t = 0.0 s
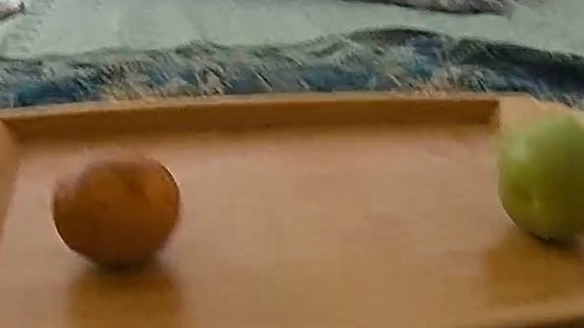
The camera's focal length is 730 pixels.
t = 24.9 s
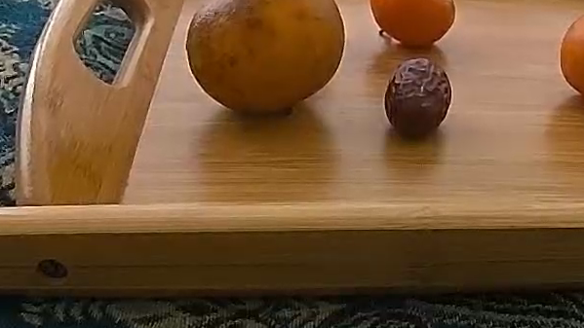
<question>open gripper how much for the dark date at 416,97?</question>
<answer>~0.021 m</answer>
